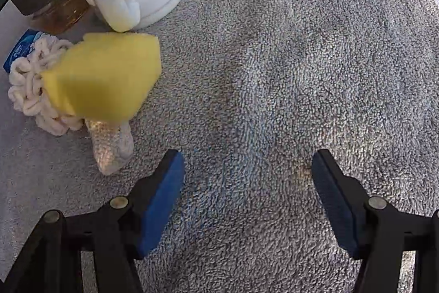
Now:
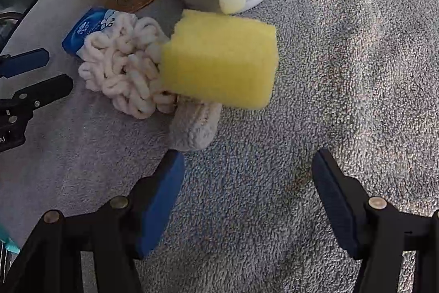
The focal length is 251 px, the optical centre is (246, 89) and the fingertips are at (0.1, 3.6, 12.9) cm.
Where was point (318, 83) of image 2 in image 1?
[208, 94]
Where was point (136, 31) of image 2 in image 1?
[50, 54]
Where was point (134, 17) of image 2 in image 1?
[54, 40]
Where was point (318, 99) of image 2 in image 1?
[206, 112]
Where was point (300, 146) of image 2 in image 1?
[185, 161]
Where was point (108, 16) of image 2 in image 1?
[36, 39]
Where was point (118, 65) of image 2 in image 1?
[36, 87]
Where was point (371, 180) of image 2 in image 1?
[258, 197]
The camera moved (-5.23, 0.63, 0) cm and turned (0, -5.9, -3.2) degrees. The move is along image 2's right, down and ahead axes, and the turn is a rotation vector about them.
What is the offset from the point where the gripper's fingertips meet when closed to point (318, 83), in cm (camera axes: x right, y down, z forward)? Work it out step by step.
Same point in image 1: (208, 94)
Lens distortion: small
Without the rotation = (208, 94) rotated by (0, 5.9, 3.2) degrees = (234, 93)
Shift in x = 234 - 318 = -84 px
Pixels from centre = 234 - 246 = -12 px
Depth = (focal length * move right - pixels from centre * move ahead) / shift = (251 * (-5.23) - (-12) * 0) / (-84) = (-1312.73 - 0) / (-84) = -1312.73 / (-84) = 15.6 cm
Right of the camera = (x - centre x) * depth / focal length = (318 - 246) * 15.6 / 251 = 4.5 cm
Down from the camera = (y - centre y) * depth / focal length = (83 - 89) * 15.6 / 251 = -0.4 cm
Offset = (right, down, depth) - fingertips = (4.5, -0.4, 15.6) - (0.1, 3.6, 12.9) = (4.4, -4.0, 2.7) cm
If I closed now, would that point be between the fingertips? no
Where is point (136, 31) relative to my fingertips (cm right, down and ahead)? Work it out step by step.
Same point in image 1: (50, 54)
Lens distortion: too large to triangulate
Estimated depth ~ 15.5 cm
Right of the camera ~ -7.5 cm
Down from the camera ~ -4.0 cm
Offset = (right, down, depth) - fingertips = (-7.5, -4.0, 15.5) - (0.1, 3.6, 12.9) = (-7.6, -7.6, 2.6) cm
If I closed now, would that point be between the fingertips? no
